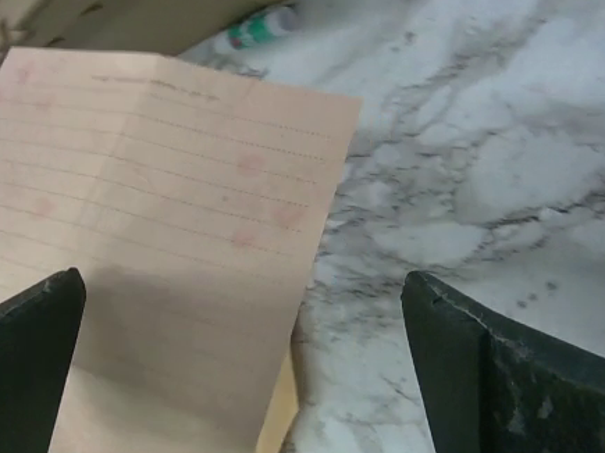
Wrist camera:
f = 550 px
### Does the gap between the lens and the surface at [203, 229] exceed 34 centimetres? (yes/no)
No.

